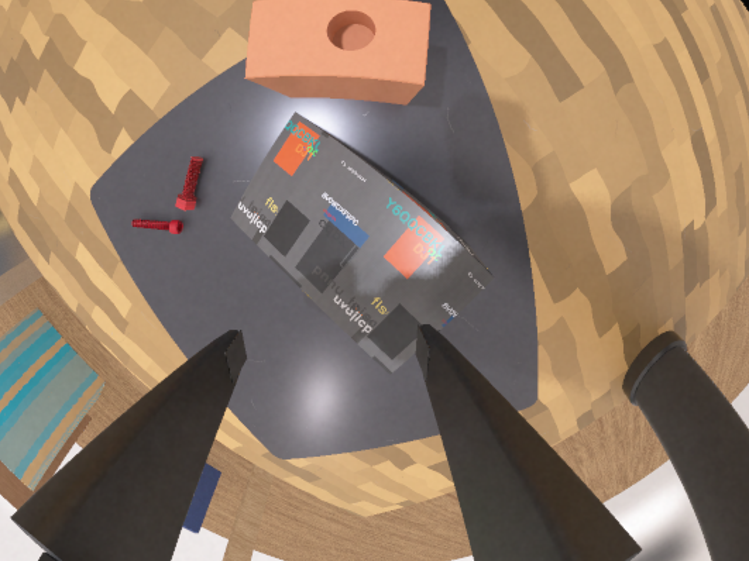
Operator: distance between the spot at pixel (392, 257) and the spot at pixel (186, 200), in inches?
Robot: 5.0 inches.
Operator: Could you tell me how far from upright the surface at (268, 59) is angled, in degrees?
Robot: 90 degrees.
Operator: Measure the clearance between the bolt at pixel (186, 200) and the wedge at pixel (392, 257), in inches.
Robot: 1.0 inches.
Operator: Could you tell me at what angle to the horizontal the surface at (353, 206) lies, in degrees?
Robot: 21 degrees.
